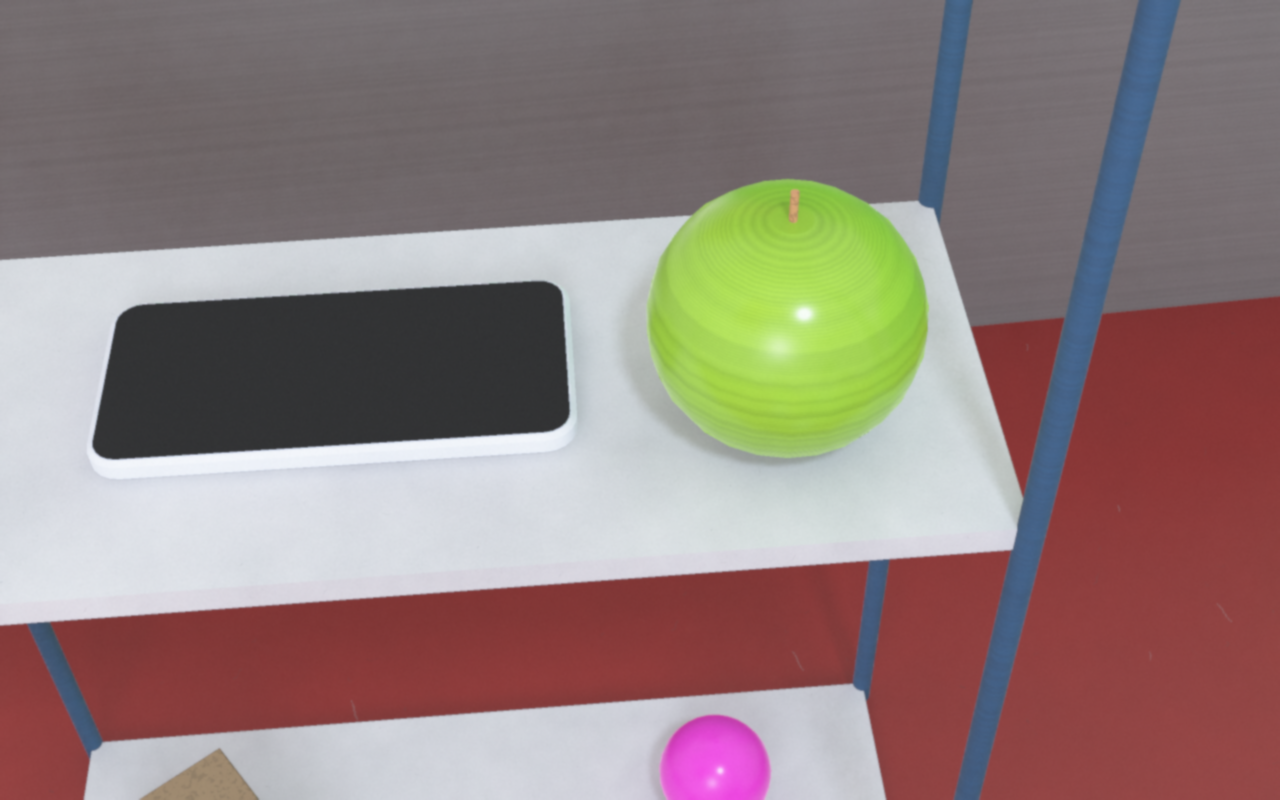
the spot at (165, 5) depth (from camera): 792mm
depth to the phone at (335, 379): 541mm
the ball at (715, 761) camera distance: 747mm
